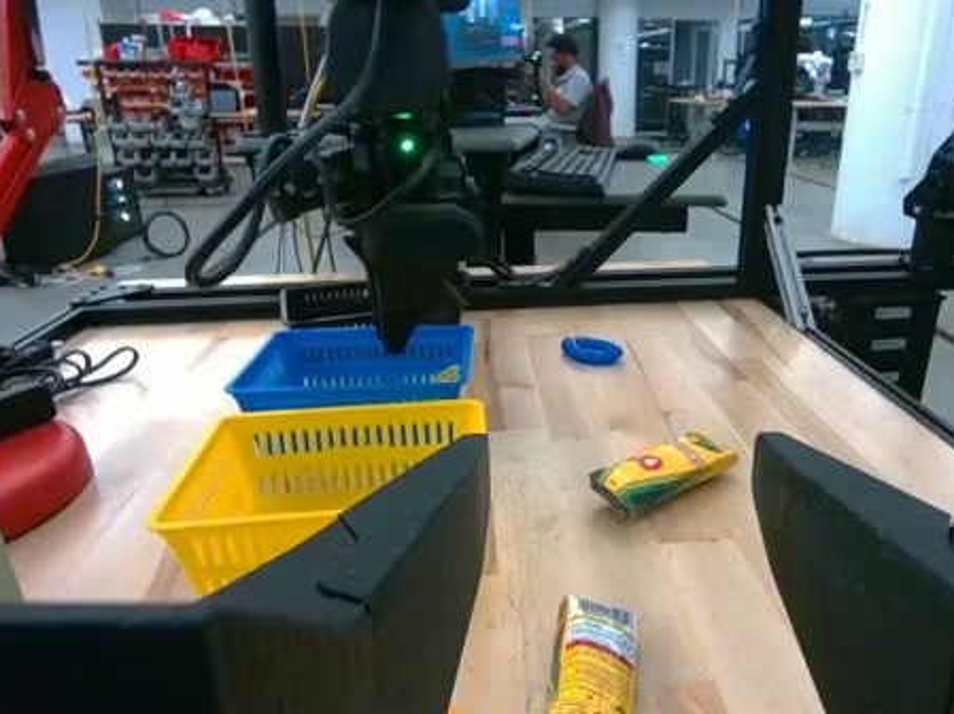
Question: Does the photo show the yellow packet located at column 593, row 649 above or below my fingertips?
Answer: below

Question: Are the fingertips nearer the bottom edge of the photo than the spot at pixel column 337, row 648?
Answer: no

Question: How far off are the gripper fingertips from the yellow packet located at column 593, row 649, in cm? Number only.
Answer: 19.5

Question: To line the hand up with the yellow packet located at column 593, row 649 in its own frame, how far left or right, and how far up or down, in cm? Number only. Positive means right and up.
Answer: [0.1, -15.5]

